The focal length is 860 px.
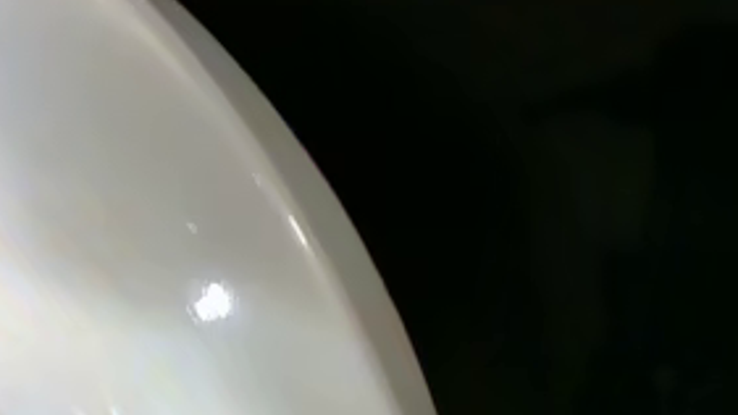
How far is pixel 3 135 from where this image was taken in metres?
0.125

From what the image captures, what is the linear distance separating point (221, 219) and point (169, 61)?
0.067 feet

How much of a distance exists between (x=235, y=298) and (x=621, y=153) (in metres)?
0.060

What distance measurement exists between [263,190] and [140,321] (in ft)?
0.093

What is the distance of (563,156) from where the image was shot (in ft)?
0.422

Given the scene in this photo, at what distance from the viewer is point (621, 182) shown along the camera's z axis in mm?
126

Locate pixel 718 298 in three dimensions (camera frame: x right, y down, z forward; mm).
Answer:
(52, 13, 123)

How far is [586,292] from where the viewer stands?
5.10 inches

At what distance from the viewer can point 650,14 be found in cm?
12.2

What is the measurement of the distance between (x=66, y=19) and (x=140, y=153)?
19 millimetres

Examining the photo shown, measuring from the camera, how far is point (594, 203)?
128mm

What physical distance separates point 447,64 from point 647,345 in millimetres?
53

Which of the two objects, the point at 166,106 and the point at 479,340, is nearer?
the point at 166,106

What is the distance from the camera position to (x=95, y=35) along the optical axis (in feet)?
0.380

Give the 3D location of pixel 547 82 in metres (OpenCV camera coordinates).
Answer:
(0.027, -0.019, 0.129)

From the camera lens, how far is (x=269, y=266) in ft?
0.371

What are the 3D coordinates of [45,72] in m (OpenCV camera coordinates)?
(-0.042, -0.017, 0.120)

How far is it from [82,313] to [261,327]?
29mm

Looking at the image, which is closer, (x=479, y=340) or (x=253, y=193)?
(x=253, y=193)

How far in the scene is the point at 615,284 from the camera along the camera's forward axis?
0.419ft
